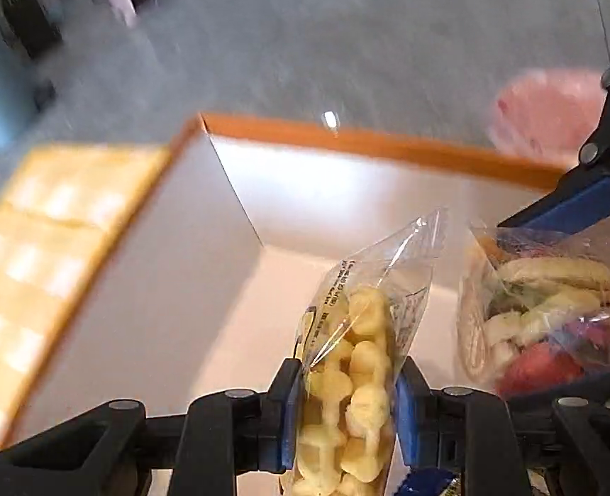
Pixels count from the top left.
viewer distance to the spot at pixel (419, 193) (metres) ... 0.228
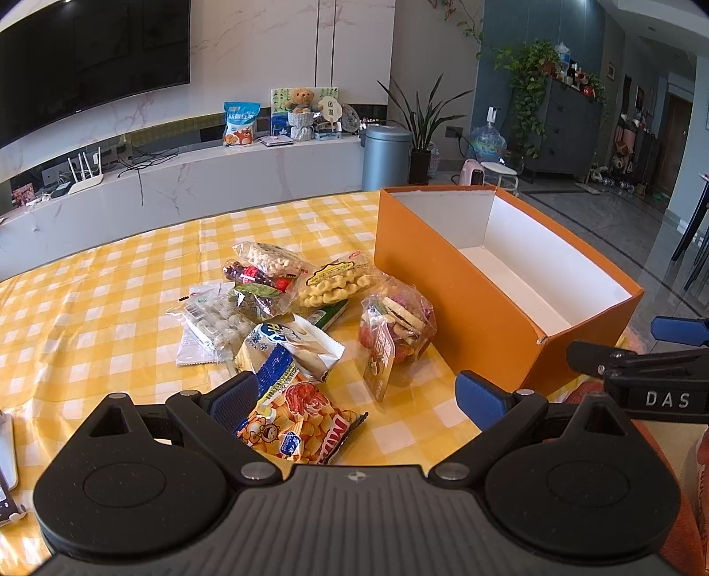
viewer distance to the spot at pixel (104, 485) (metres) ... 0.043
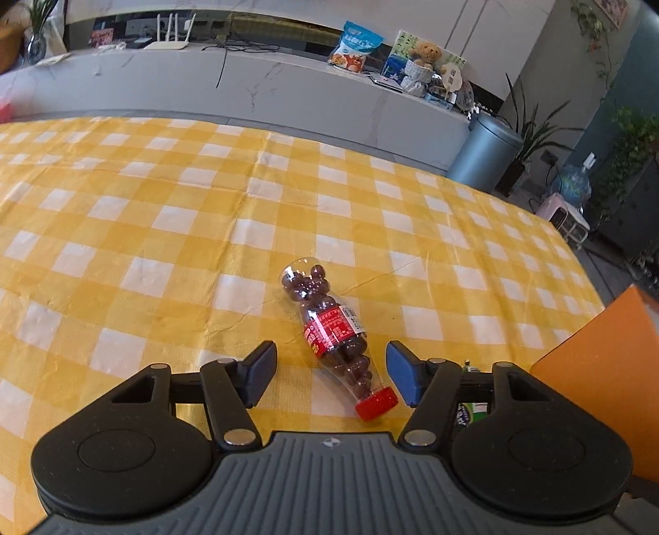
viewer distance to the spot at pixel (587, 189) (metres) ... 1.489
